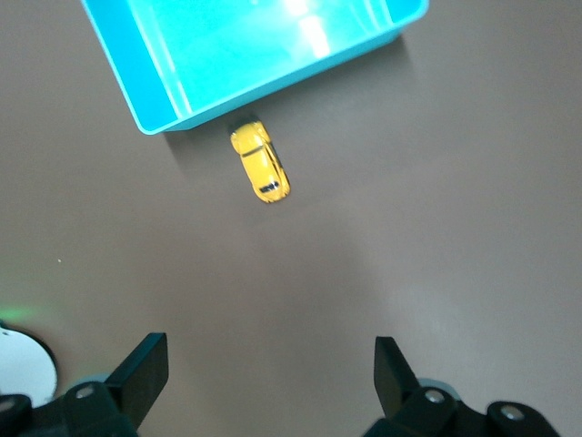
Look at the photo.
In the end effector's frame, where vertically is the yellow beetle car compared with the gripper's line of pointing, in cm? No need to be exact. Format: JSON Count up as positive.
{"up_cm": 15}
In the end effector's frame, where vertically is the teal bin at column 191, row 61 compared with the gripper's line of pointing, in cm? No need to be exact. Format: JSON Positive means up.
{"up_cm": 25}
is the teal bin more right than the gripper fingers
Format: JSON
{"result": false}
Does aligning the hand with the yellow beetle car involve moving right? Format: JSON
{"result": false}
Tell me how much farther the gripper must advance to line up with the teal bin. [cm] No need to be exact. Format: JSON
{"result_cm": 32}
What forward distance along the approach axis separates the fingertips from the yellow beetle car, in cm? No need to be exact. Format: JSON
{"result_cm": 30}
